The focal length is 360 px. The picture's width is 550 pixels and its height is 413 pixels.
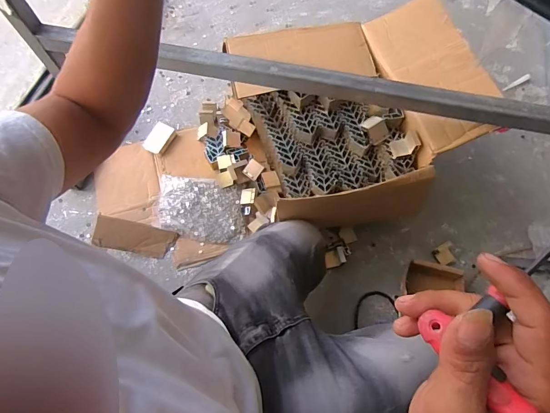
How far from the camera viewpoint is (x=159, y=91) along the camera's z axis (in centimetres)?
113.2

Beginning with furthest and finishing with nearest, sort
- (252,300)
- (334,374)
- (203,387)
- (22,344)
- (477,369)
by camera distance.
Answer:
(252,300) → (334,374) → (203,387) → (22,344) → (477,369)

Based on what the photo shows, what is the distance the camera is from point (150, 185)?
1013mm

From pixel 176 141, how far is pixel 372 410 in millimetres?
841

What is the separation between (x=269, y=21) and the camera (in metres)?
1.258

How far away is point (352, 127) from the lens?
84.2 centimetres

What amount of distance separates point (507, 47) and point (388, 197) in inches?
33.45

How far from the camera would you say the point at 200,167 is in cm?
102.6

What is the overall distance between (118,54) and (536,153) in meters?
1.114

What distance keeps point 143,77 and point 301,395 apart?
469 millimetres

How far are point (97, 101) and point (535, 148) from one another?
1137mm

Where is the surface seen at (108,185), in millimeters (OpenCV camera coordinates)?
(-469, -58, 1011)

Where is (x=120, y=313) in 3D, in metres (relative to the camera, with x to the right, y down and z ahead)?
(-0.127, 0.088, 0.294)

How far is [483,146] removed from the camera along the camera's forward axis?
40.26 inches

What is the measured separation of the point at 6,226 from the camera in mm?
277

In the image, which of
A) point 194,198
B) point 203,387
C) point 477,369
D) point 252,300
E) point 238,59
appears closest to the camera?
point 477,369

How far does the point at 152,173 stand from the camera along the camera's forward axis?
1.018 meters

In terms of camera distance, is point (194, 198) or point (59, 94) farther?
point (194, 198)

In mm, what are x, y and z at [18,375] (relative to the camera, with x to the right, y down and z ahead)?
(-158, 104, 222)

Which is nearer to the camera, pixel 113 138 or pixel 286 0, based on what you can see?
pixel 113 138

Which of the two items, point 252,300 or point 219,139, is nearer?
point 252,300

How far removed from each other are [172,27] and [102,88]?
99.3 cm

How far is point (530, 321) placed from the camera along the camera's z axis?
0.185 metres
